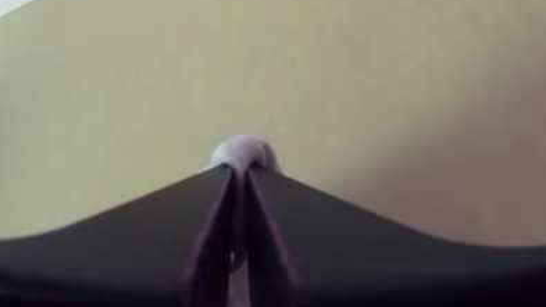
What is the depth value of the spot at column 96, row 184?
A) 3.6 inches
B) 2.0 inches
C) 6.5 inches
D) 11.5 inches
D) 11.5 inches
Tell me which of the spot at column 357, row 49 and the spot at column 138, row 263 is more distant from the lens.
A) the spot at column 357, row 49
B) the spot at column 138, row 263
A) the spot at column 357, row 49
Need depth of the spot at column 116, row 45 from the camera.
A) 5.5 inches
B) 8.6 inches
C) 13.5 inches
C) 13.5 inches
